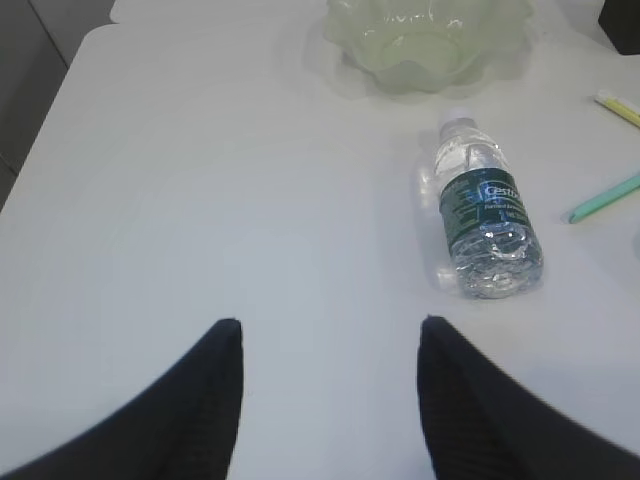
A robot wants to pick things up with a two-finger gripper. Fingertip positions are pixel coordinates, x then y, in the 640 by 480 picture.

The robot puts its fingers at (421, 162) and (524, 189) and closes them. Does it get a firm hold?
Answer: Yes

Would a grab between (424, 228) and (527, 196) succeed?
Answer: Yes

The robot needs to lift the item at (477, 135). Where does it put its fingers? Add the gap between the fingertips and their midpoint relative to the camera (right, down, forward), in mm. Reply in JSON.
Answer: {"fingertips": [[423, 194], [518, 185]], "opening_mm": 77, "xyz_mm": [123, -27, 404]}

